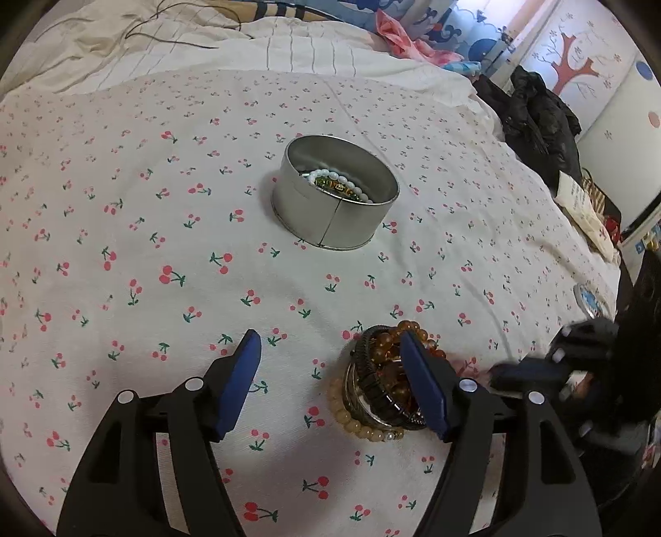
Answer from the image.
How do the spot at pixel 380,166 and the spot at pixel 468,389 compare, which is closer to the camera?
The spot at pixel 468,389.
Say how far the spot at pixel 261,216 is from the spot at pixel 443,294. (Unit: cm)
17.3 cm.
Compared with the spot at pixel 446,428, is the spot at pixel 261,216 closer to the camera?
No.
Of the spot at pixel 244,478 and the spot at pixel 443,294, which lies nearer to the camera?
The spot at pixel 244,478.
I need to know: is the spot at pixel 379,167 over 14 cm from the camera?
Yes.
